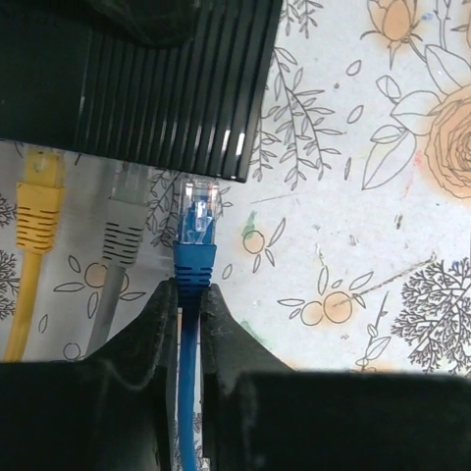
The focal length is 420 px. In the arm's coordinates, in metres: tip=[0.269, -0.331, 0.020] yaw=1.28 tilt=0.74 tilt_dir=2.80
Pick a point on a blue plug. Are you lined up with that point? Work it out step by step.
Blue plug: at (199, 221)
Where the gripper would land if lowered straight down: (187, 287)
Gap right in the image ≈ 0.004 m
Gap up in the image ≈ 0.026 m
Image right, in the arm's axes = (cos(yaw), sin(yaw)) = (cos(1.28), sin(1.28)) = (0.287, 0.958)
Image up, in the arm's axes = (-sin(yaw), cos(yaw)) = (-0.958, 0.287)
Move = gap right × image right + gap up × image up = 0.004 × (0.287, 0.958) + 0.026 × (-0.958, 0.287) = (-0.024, 0.011) m
Target = tip + move = (0.269, -0.331) + (-0.024, 0.011) = (0.245, -0.320) m
Distance to move = √((-0.024)² + 0.011²) = 0.026 m
Lined up (within 0.02 m)? 0.026 ≥ 0.02, so no
